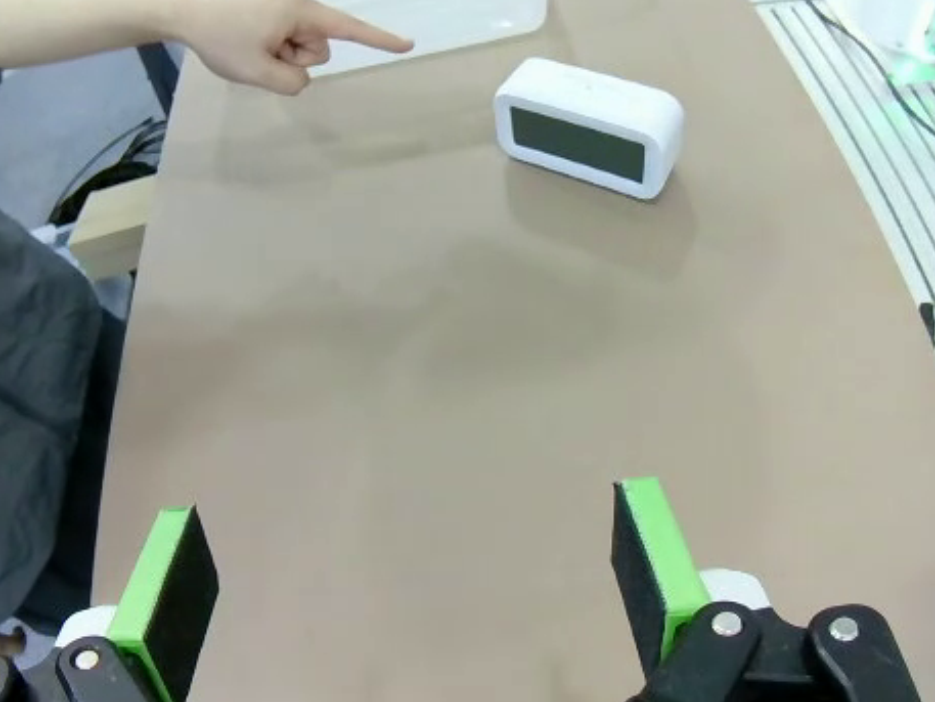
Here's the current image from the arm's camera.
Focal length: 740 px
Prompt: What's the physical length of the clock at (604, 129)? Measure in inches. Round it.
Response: approximately 6 in

